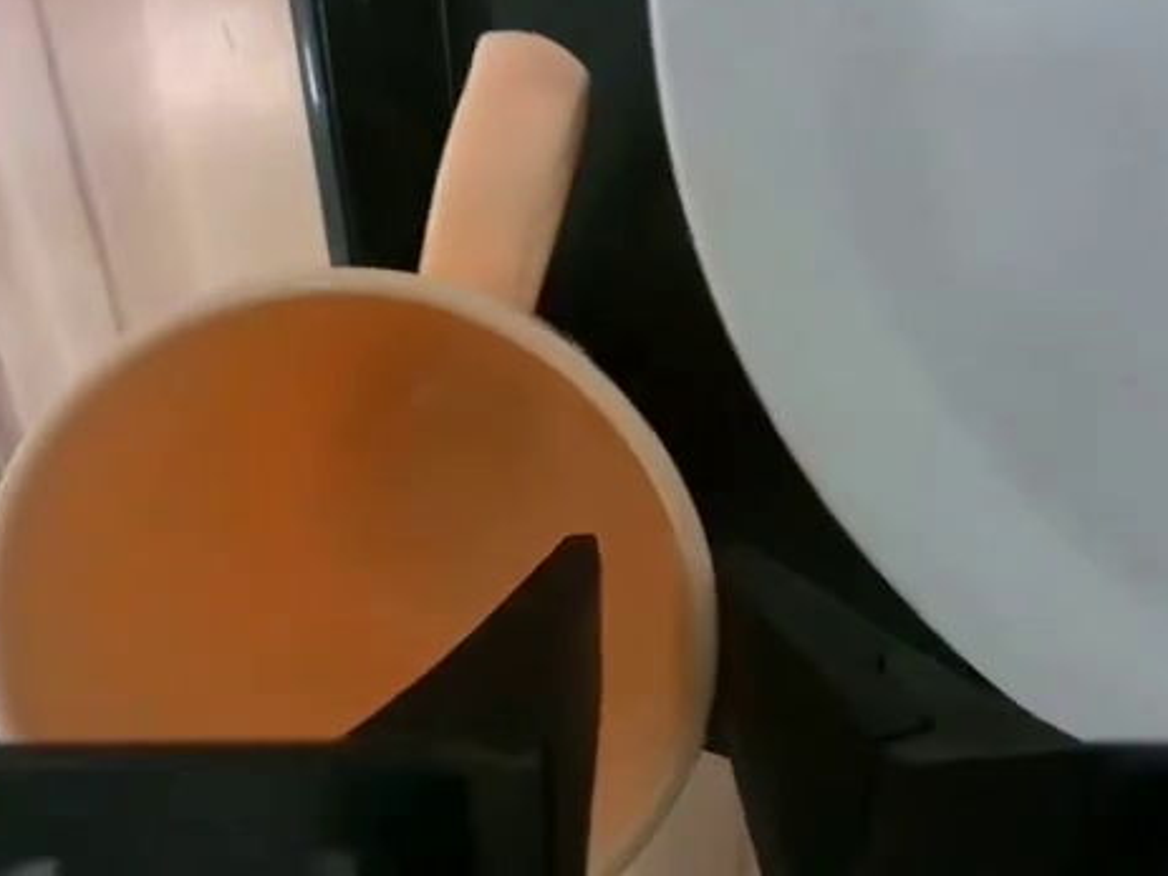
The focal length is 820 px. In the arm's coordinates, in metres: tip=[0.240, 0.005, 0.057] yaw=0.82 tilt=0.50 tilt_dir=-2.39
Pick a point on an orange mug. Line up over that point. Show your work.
Orange mug: at (334, 561)
Spot straight below the gripper: (793, 429)
Error right in the image ≈ -0.061 m
Error up in the image ≈ -0.013 m
Image right, in the arm's axes = (cos(yaw), sin(yaw)) = (cos(0.82), sin(0.82)) = (0.682, 0.731)
Image up, in the arm's axes = (-sin(yaw), cos(yaw)) = (-0.731, 0.682)
Move = error right * image right + error up * image up = -0.061 * (0.682, 0.731) + (-0.013) * (-0.731, 0.682) = (-0.032, -0.053) m
Target = tip + move = (0.240, 0.005) + (-0.032, -0.053) = (0.208, -0.048) m
Length of the move = sqrt((-0.032)^2 + (-0.053)^2) = 0.062 m
Lined up before moving (within 0.02 m)? 0.062 >= 0.02, so no
